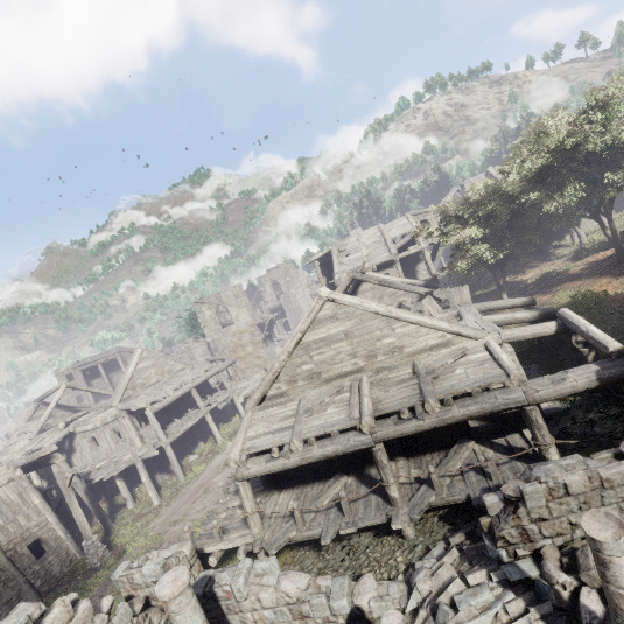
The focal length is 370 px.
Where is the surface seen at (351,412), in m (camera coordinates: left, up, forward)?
(-1.18, -3.01, 11.10)

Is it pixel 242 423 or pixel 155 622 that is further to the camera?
pixel 242 423

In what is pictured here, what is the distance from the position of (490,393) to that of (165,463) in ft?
76.0

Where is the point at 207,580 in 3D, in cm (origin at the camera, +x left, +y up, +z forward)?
(275, -705, 964)

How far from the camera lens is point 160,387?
27558 mm

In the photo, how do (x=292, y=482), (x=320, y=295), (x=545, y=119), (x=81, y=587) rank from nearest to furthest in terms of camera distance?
(x=320, y=295) → (x=292, y=482) → (x=81, y=587) → (x=545, y=119)

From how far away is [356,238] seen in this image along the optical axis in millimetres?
33474

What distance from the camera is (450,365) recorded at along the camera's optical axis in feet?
37.6

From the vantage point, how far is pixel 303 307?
6739 cm

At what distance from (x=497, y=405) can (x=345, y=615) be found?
6417 millimetres

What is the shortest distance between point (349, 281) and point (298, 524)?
13.4 metres

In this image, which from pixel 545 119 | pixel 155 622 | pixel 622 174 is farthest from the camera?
pixel 545 119

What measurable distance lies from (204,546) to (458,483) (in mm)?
8305

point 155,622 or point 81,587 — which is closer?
point 155,622

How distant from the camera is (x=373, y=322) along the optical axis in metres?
12.4

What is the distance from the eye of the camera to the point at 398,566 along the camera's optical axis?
32.2ft

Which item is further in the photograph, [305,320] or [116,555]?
[116,555]

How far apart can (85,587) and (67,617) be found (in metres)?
11.6

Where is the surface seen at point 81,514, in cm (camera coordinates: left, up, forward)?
(1090, -960, 1734)

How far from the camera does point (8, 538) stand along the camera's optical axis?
1627 centimetres

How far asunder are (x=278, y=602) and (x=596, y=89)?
900 inches

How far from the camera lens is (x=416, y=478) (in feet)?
37.4

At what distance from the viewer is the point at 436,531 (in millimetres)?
10236
